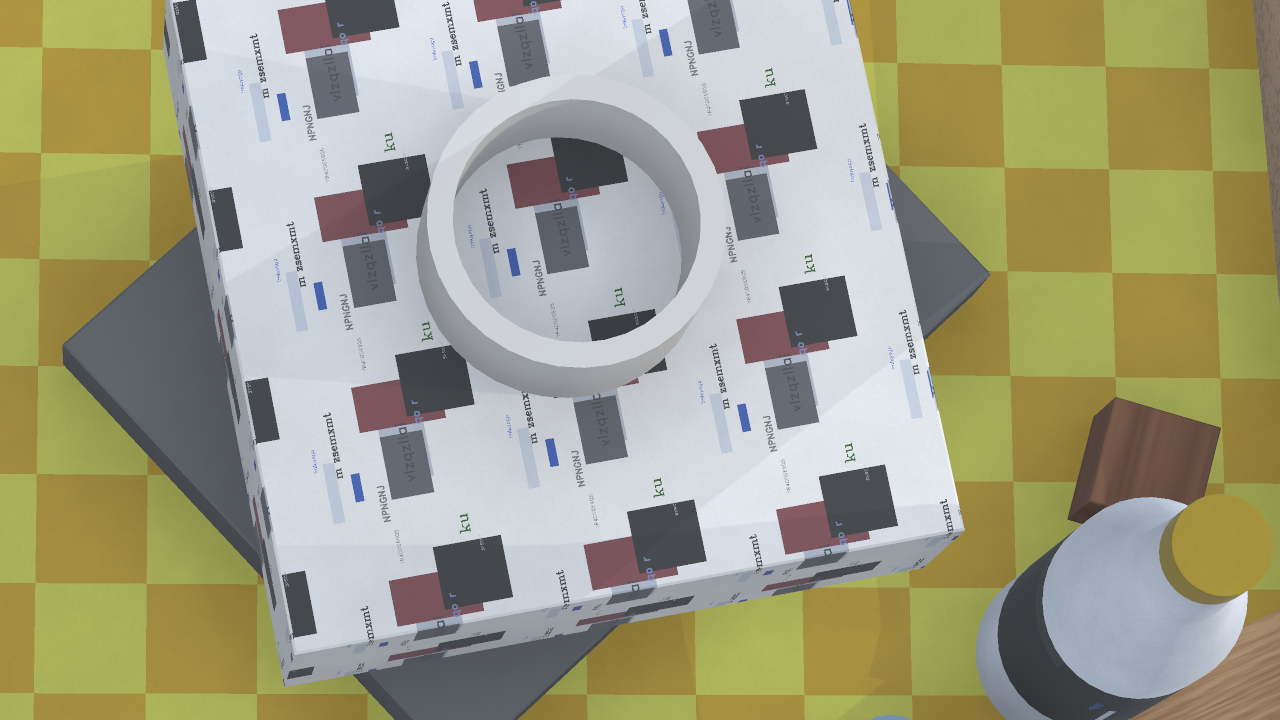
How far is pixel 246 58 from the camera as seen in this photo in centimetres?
149.6

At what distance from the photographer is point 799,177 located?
150.9cm

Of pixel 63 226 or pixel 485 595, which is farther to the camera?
pixel 63 226

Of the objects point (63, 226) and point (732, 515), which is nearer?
point (732, 515)

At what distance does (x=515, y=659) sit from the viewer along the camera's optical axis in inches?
60.89

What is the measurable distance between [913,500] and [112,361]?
0.879ft

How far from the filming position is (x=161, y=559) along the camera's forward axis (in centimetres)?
157.5

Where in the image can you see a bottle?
(1123, 609)

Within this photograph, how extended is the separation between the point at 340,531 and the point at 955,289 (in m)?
0.24

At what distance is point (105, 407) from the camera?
5.176 ft

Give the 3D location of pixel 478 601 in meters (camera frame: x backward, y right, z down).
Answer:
(-1.470, -0.050, 0.075)

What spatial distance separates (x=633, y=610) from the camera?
152.3 centimetres

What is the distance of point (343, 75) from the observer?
1498 millimetres

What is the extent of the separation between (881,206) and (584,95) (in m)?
0.11

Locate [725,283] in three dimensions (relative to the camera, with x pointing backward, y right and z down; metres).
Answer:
(-1.499, 0.027, -0.024)

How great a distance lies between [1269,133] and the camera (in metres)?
1.64

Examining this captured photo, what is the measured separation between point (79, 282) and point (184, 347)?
0.06 meters
